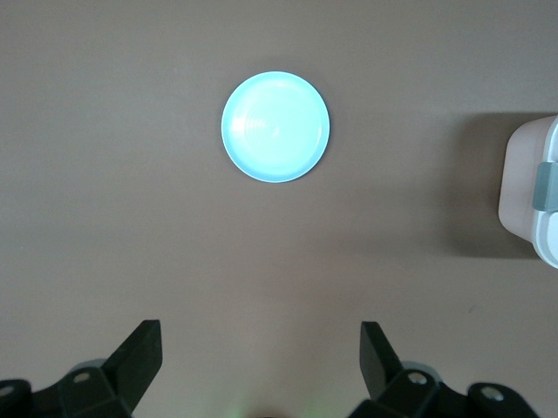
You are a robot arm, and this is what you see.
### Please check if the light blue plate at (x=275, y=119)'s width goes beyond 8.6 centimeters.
Yes.

